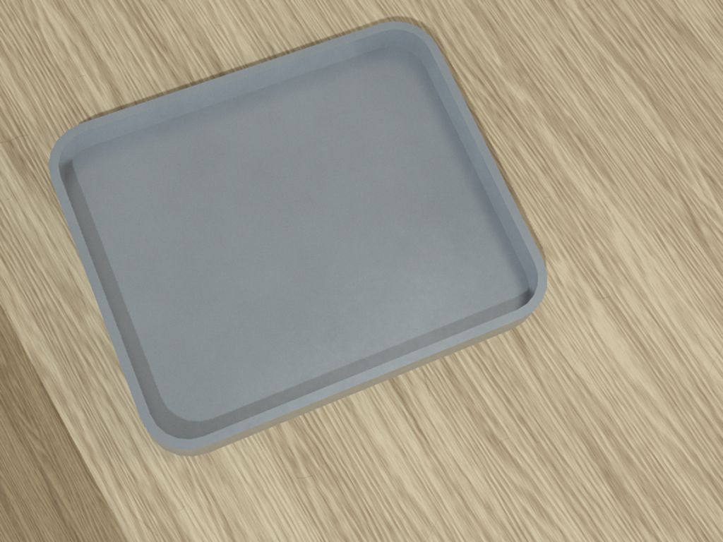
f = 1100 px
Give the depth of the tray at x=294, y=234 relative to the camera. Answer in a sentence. The depth is 0.644 m.
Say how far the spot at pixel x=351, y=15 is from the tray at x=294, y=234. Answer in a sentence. My estimate is 0.154 m.
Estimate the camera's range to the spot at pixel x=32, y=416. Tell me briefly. 1.501 m, roughly.
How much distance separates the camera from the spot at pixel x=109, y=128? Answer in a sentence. It's roughly 0.638 m from the lens.
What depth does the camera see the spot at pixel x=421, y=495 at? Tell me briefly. 0.607 m from the camera.
